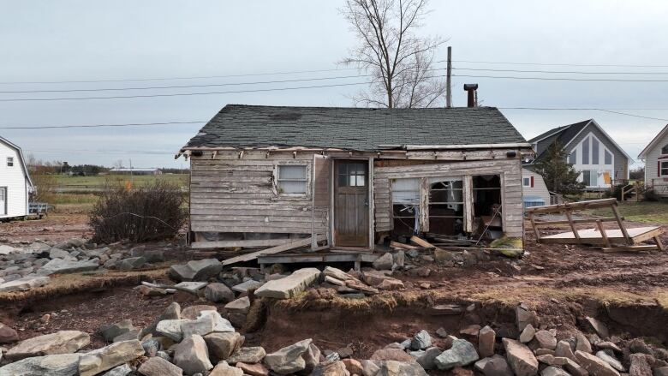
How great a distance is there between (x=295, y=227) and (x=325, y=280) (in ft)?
10.1

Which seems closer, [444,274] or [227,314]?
[227,314]

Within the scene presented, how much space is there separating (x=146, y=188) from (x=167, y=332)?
32.7 ft

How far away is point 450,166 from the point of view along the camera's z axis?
1122 cm

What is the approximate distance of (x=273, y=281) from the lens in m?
8.19

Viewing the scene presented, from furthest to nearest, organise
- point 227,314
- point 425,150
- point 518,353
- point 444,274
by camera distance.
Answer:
point 425,150
point 444,274
point 227,314
point 518,353

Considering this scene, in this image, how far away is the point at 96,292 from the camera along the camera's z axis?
9.06 m

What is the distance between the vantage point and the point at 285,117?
14125mm

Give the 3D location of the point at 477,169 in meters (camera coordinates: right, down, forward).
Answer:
(3.41, -0.45, 11.12)

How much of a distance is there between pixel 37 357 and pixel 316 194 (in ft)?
20.3

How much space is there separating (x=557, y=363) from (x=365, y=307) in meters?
2.79

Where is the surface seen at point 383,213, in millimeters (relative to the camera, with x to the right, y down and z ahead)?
(1216, 634, 11555)

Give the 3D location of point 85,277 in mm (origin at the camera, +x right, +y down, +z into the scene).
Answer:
(-4996, 1806, 9398)

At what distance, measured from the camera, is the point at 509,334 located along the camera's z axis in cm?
697

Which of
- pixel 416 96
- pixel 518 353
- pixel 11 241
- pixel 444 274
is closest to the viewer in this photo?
pixel 518 353

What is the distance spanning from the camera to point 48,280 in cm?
910

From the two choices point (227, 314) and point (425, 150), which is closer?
point (227, 314)

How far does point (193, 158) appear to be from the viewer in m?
11.5

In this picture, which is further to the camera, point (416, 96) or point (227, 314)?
point (416, 96)

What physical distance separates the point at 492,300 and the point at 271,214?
5.87 metres

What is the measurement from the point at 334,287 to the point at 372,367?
2.01m

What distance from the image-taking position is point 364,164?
38.0 ft

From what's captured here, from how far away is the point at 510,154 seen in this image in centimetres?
1104
